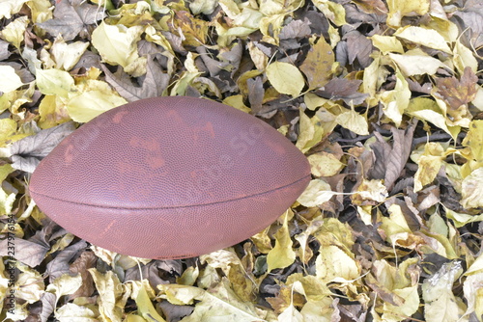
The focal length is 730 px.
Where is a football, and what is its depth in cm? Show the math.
Position in the image: (170, 177)
Opposite edges: (29, 187), (309, 170)
Span in the image = √((309 - 29)² + (187 - 170)²) = 281 px
Real span ≈ 26.4 cm
Depth = focal length × real span / span in the image = 730 × 26.4 / 281 = 68.6 cm
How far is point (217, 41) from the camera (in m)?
0.84
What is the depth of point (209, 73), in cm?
83.8
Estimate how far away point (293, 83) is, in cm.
80.8
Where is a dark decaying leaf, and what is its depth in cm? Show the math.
Position in the image: (147, 82)
Opposite edges: (107, 82), (169, 77)
Span in the image = √((169 - 107)² + (82 - 77)²) = 62 px
Real span ≈ 7.0 cm
Depth = focal length × real span / span in the image = 730 × 7.0 / 62 = 82.4 cm
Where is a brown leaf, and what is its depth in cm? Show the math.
Position in the image: (392, 154)
Opposite edges: (382, 177), (415, 120)
Span in the image = √((415 - 382)² + (177 - 120)²) = 66 px
Real span ≈ 7.1 cm
Depth = focal length × real span / span in the image = 730 × 7.1 / 66 = 78.5 cm
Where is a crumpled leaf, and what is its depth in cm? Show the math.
Position in the image: (92, 100)
Opposite edges: (67, 109), (116, 93)
Span in the image = √((116 - 67)² + (109 - 93)²) = 52 px
Real span ≈ 5.7 cm
Depth = focal length × real span / span in the image = 730 × 5.7 / 52 = 80.0 cm
